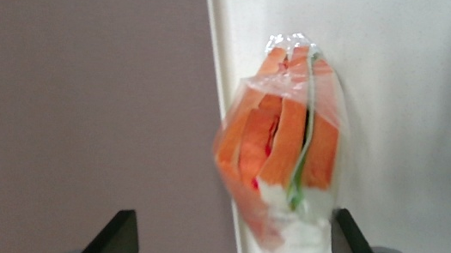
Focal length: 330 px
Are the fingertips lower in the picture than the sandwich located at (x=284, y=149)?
yes
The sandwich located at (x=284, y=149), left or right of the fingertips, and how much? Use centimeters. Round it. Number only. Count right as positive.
2
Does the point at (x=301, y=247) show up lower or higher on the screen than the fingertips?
lower
